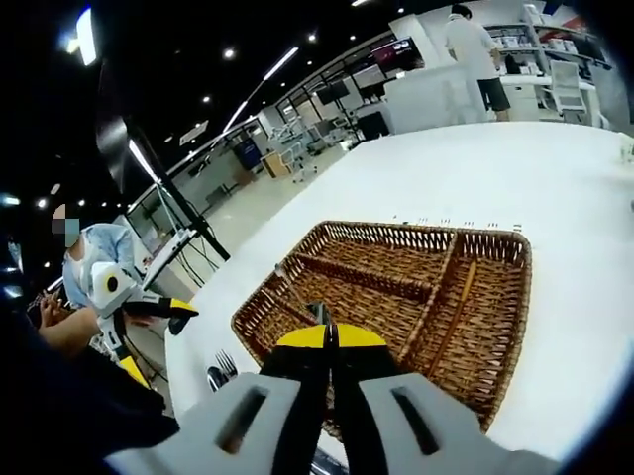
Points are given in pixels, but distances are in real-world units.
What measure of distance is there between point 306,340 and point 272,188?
4.566m

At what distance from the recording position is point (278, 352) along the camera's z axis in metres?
0.072

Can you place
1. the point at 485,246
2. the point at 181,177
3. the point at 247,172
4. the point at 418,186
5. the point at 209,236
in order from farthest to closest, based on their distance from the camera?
the point at 247,172, the point at 181,177, the point at 209,236, the point at 418,186, the point at 485,246

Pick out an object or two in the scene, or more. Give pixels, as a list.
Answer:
- fork (293, 290)

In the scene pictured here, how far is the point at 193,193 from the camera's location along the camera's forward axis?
16.674ft

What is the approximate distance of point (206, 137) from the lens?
197.04 inches

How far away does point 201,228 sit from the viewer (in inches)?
29.49

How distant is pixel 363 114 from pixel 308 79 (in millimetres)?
2596

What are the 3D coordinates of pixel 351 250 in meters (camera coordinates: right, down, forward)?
(0.040, 0.035, 0.363)

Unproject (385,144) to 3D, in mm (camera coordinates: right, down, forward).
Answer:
(243, -364, 814)

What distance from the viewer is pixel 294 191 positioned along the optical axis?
3.400 metres

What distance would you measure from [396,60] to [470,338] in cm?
287.6

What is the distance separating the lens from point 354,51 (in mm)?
3619

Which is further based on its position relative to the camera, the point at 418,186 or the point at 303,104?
the point at 303,104

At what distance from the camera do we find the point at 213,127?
4.892 meters

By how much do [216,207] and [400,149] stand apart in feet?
19.686

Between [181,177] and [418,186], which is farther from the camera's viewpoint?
[181,177]

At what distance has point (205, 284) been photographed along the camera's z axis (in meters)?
0.576
